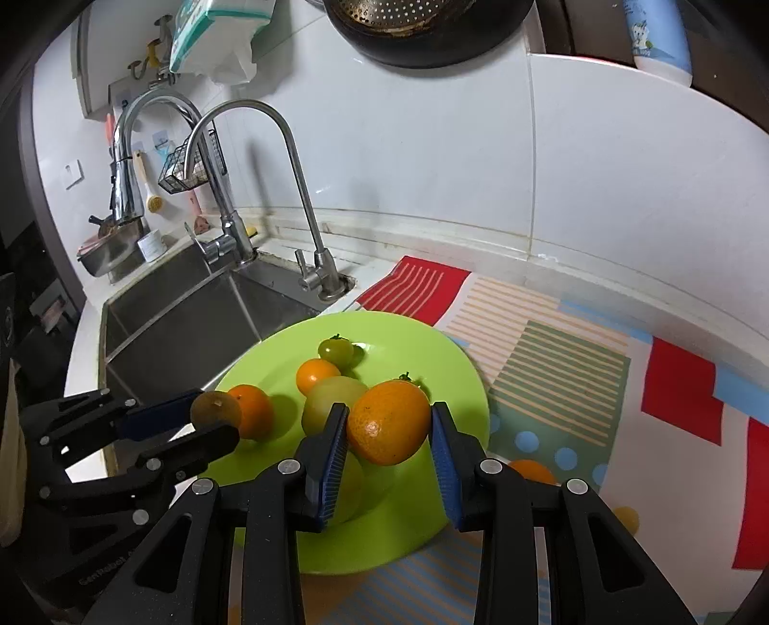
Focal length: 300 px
Does the orange at (388, 424) have a width above 0.052 m? Write 1 for yes and 0 for no.
=> 0
The small yellow-brown round fruit at (212, 406) is the destination. Which way should the orange at (388, 424) be pushed: left or right?
=> Left.
the move from the lime-green plate at (399, 515) to the small yellow-brown round fruit at (212, 406) in camera left/right, up/down, forward/back?
=> 0.094 m to the left, 0.065 m up, 0.016 m back.
